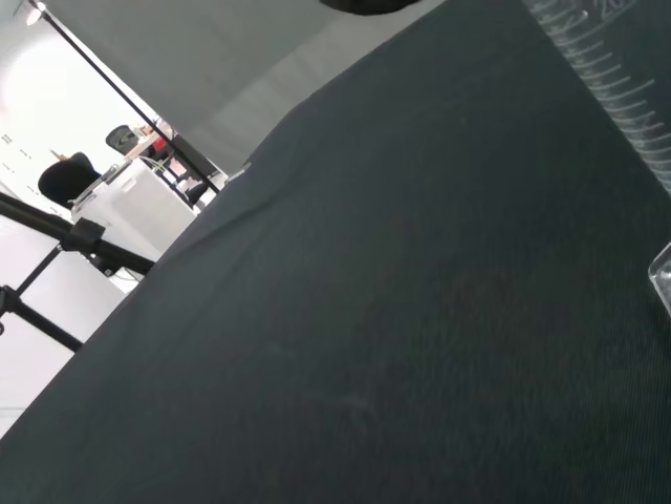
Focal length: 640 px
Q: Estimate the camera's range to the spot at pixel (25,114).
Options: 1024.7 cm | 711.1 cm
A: 711.1 cm
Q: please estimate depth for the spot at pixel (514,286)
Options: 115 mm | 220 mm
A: 220 mm
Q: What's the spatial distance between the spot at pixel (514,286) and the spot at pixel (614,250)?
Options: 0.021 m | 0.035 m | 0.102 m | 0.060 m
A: 0.035 m
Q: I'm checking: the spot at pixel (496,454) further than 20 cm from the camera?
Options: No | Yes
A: No
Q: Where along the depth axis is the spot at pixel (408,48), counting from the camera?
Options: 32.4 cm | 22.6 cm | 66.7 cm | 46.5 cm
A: 66.7 cm
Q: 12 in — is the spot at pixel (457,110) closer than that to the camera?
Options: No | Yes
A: No
